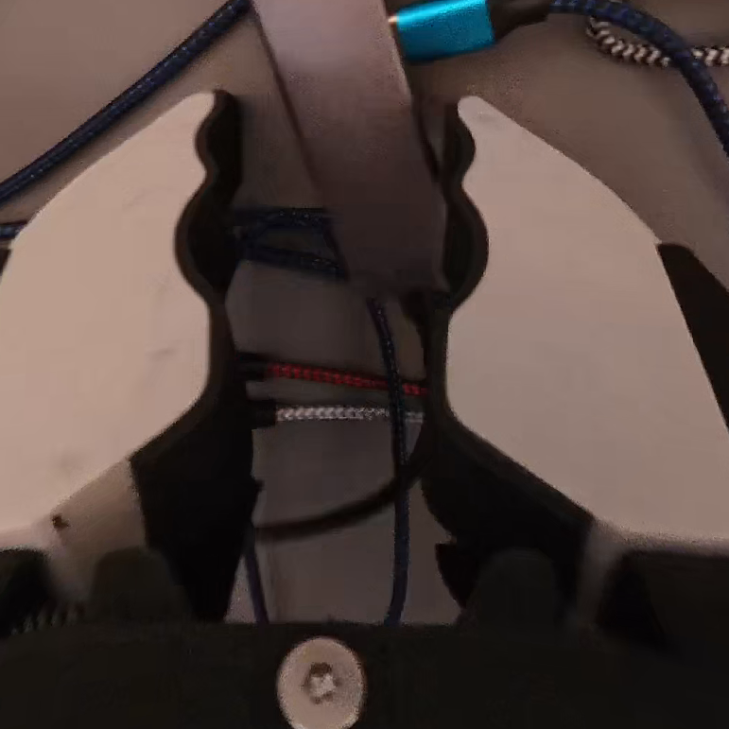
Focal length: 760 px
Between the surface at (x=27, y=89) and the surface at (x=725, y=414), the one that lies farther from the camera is the surface at (x=27, y=89).
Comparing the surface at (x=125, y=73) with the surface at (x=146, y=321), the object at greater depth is the surface at (x=125, y=73).
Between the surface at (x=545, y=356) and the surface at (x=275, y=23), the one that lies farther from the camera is the surface at (x=275, y=23).
